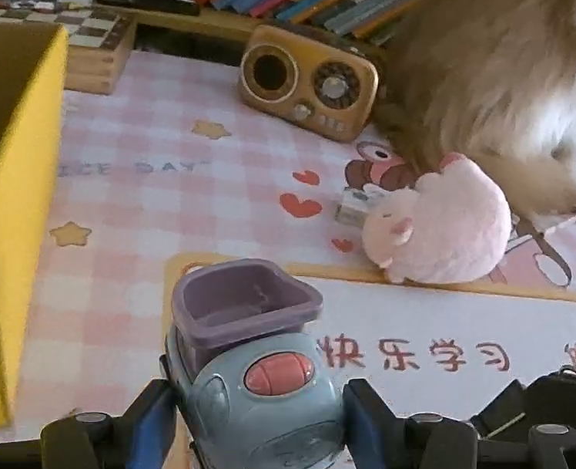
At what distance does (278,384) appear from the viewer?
12.4 cm

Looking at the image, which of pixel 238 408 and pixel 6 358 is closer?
pixel 238 408

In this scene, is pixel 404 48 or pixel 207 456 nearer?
pixel 207 456

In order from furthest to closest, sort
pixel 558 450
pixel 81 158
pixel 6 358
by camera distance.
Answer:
pixel 81 158
pixel 6 358
pixel 558 450

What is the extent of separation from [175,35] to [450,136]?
0.36 m

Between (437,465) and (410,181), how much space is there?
1.518 ft

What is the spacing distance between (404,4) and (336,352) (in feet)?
1.83

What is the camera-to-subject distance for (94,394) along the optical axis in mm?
258

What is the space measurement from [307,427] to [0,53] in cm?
31.0

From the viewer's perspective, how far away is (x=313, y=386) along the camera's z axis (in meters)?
0.13

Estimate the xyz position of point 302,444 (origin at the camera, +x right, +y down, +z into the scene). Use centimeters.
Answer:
(0.3, 4.7, 12.3)

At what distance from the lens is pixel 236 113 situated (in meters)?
0.55

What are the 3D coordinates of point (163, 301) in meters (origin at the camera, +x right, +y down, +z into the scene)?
(-0.071, 0.038, 0.321)

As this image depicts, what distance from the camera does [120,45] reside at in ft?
1.71

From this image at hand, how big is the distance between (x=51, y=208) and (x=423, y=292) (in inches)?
10.28

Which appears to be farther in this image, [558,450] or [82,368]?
[82,368]

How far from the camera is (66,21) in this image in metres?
0.53

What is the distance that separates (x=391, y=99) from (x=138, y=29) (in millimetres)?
313

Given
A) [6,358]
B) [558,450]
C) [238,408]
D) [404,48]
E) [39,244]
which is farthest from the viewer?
[404,48]

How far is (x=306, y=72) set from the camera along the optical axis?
529 millimetres

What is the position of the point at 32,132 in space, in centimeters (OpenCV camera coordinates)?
(-12.1, -4.9, 25.2)

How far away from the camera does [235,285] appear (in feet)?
0.47

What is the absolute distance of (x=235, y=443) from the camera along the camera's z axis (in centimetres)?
12.0
